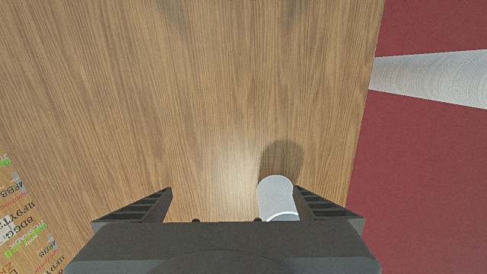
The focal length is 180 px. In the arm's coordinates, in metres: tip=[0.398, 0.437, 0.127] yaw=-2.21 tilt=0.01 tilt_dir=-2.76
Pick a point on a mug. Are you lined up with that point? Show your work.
Mug: at (276, 199)
Spot straight below the gripper: (236, 133)
Gap right in the picture ≈ 0.057 m
Gap up in the picture ≈ -0.078 m
Picture right, in the arm's axes = (cos(yaw), sin(yaw)) = (cos(-2.21), sin(-2.21)) = (-0.597, -0.803)
Picture up, in the arm's axes = (-sin(yaw), cos(yaw)) = (0.803, -0.597)
Move = gap right × picture right + gap up × picture up = 0.057 × (-0.597, -0.803) + (-0.078) × (0.803, -0.597) = (-0.097, 0.001) m
Target = tip + move = (0.398, 0.437) + (-0.097, 0.001) = (0.301, 0.438) m
Length of the move = √((-0.097)² + 0.001²) = 0.097 m
Lined up (within 0.02 m)? 0.097 ≥ 0.02, so no
